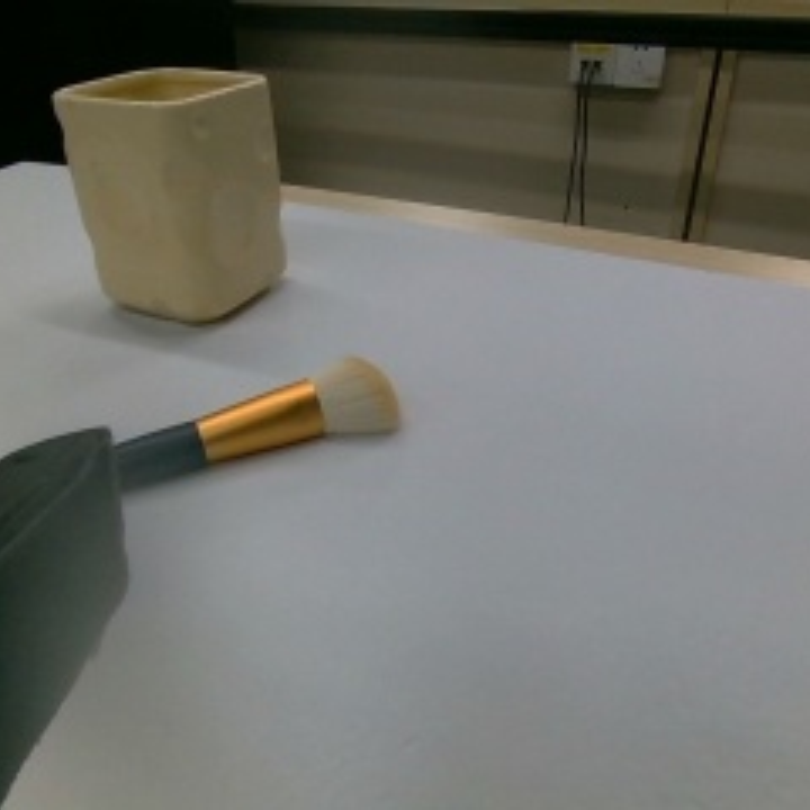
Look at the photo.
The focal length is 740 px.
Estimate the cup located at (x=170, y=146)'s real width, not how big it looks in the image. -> 9.4 cm
